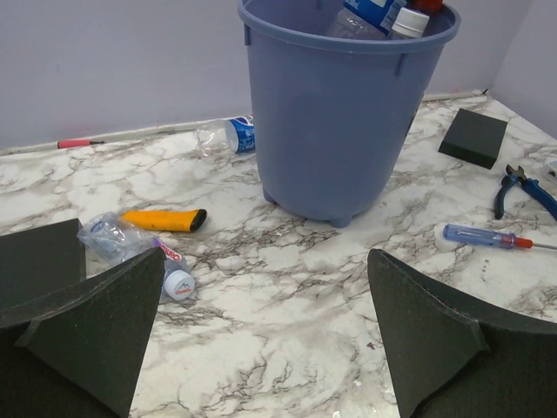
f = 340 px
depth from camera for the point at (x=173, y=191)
Approximately 21.9 inches.
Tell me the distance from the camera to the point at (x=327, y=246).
Approximately 19.2 inches.
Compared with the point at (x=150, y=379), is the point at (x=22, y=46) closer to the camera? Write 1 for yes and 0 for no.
0
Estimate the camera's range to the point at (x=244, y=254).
Approximately 18.6 inches.
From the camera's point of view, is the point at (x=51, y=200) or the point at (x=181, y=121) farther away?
The point at (x=181, y=121).
